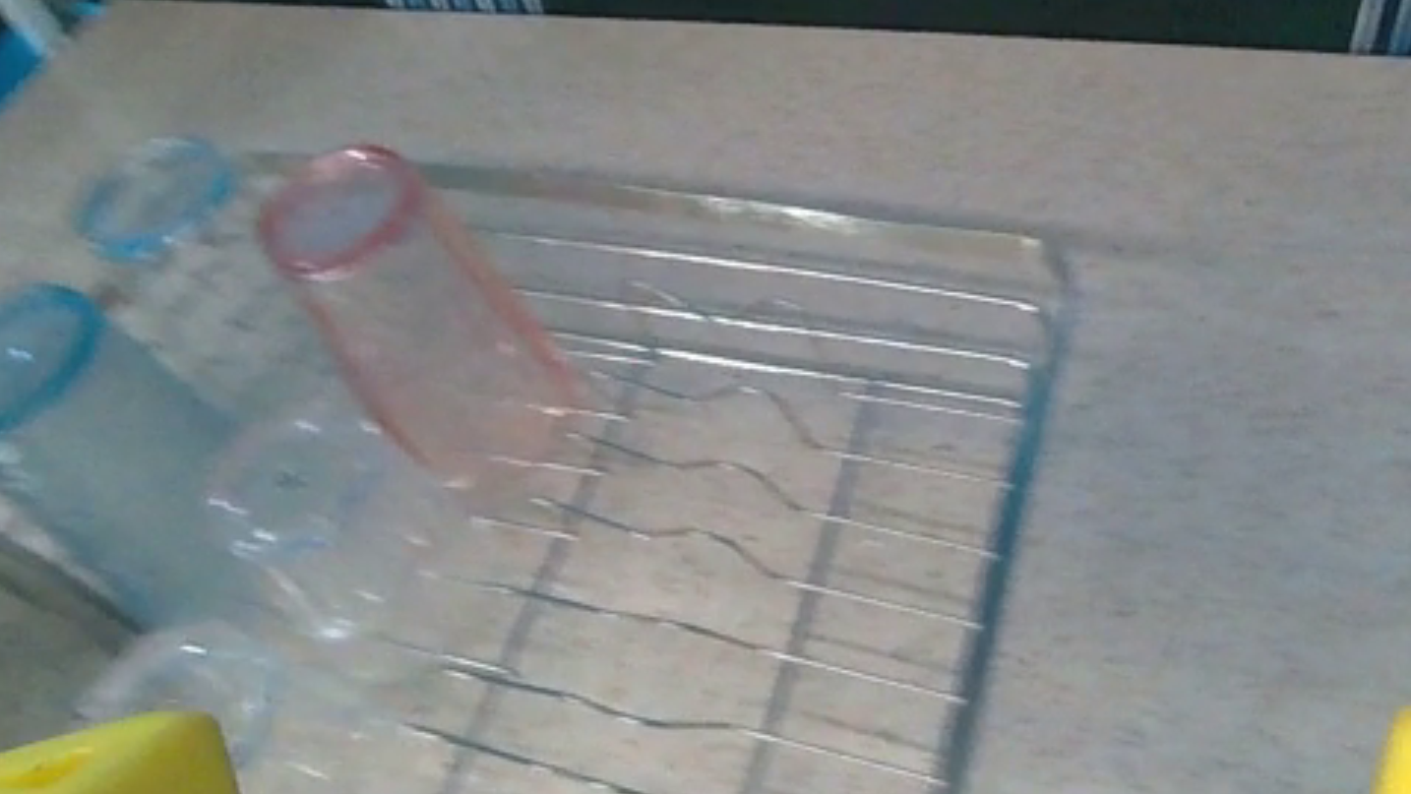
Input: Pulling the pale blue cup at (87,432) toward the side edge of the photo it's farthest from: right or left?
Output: right
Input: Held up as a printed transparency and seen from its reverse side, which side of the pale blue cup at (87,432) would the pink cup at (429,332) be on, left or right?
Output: left
